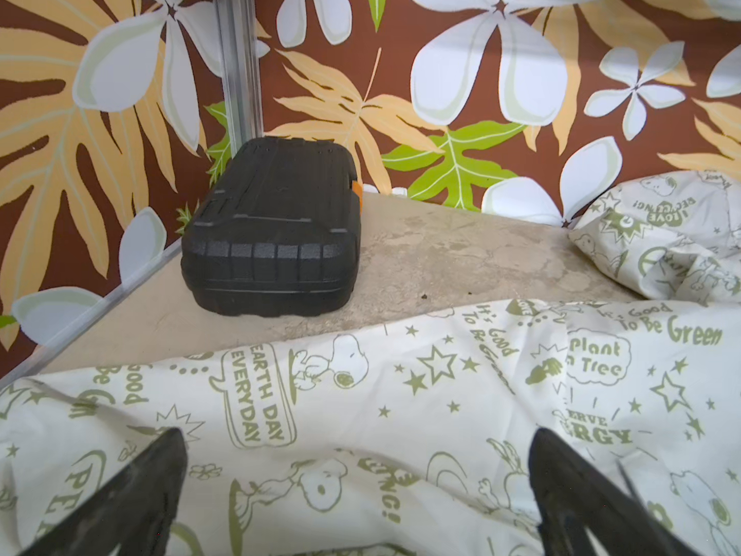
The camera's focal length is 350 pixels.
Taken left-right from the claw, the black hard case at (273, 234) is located 6 centimetres to the left.
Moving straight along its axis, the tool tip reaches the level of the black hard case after 18 centimetres.
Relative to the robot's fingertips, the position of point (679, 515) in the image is lower.
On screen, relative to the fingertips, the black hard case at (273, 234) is higher.
